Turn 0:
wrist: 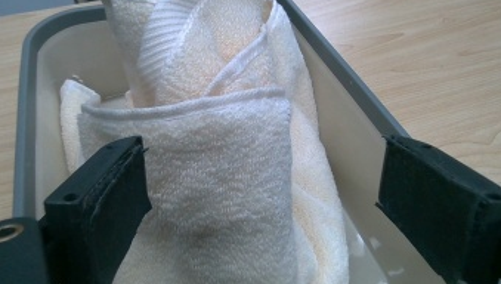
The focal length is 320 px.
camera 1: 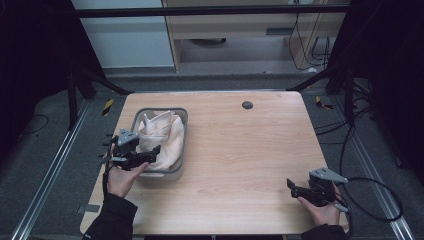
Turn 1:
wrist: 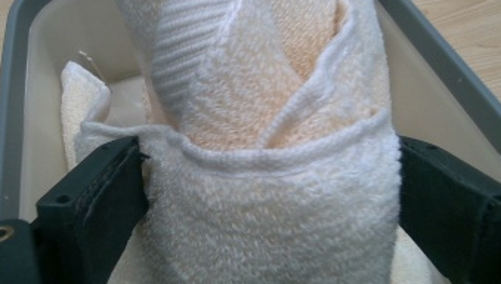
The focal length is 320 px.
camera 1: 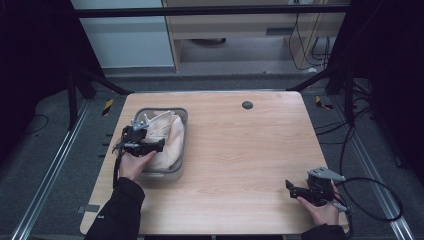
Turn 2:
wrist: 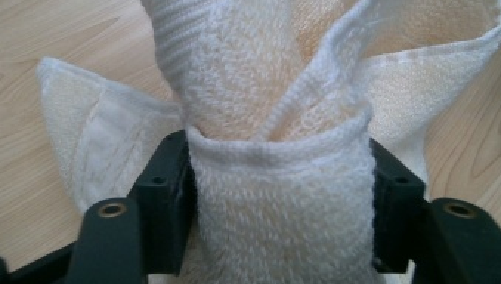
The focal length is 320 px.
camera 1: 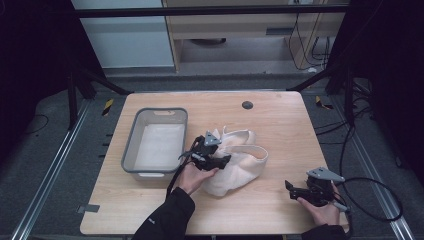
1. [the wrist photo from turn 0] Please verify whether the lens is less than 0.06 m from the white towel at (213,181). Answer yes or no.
No
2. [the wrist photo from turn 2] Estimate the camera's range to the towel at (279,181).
~0.069 m
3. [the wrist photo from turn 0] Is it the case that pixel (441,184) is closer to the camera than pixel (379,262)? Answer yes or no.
Yes
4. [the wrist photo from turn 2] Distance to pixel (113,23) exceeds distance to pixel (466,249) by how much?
~0.193 m
